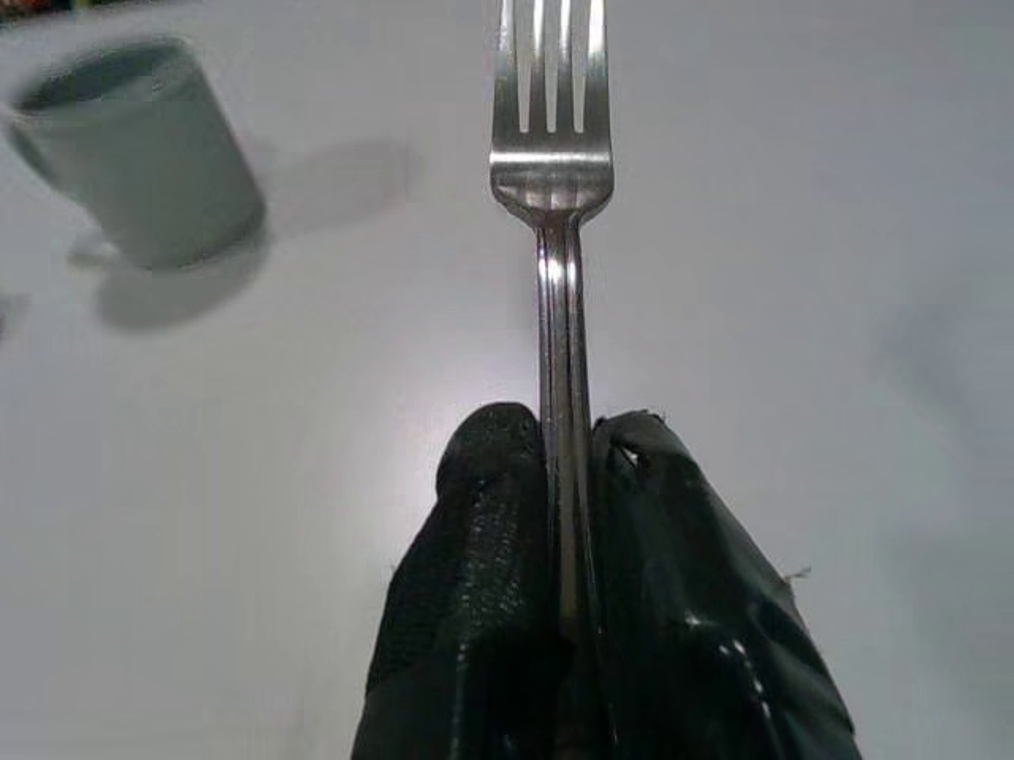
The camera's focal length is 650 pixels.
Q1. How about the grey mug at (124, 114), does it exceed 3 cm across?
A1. yes

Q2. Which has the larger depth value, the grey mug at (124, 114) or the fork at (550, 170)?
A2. the grey mug

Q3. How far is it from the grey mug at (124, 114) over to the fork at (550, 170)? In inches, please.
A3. 7.4 in

